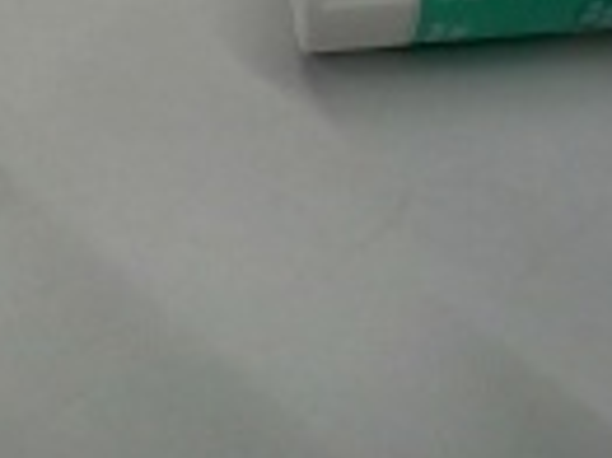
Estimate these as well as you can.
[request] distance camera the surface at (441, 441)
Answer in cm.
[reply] 12.7 centimeters
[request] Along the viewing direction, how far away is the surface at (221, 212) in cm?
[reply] 13.9 centimeters
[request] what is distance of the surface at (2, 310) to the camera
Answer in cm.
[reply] 13.0 centimeters
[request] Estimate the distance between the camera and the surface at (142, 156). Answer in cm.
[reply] 14.2 centimeters
